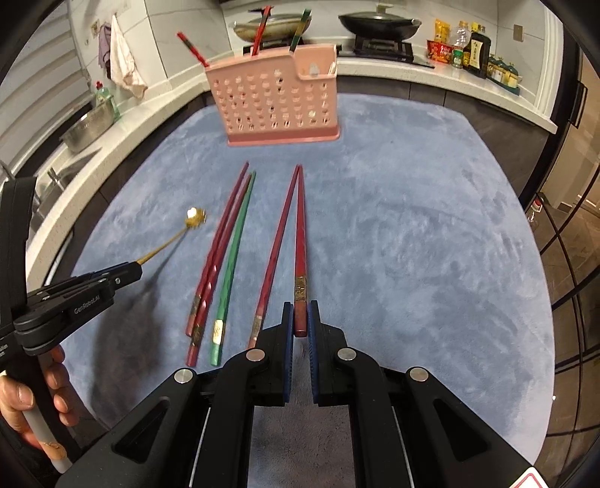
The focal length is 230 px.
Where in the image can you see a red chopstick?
(300, 240)

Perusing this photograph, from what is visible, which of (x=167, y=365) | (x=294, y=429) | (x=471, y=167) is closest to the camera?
(x=294, y=429)

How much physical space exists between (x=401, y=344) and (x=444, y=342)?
38 mm

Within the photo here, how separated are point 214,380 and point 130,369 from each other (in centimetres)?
19.0

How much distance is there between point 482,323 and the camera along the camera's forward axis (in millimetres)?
154

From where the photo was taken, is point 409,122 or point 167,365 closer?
point 167,365

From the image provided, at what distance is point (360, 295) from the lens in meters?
0.188

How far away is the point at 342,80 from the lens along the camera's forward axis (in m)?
0.543

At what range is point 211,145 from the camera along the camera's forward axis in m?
0.364

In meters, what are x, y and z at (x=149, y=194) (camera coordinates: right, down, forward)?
(-0.250, -0.096, 0.315)

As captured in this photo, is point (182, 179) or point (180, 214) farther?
point (182, 179)

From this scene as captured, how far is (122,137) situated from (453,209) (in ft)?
2.207

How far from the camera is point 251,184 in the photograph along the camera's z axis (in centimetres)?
27.9

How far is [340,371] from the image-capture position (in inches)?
2.84

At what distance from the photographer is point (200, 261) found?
0.228 m

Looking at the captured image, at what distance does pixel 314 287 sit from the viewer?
198 millimetres

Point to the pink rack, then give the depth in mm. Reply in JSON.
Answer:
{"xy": [277, 105], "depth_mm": 277}

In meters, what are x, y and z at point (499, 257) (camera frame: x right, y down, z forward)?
(0.215, 0.006, 0.184)

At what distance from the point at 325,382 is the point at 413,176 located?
27.4cm
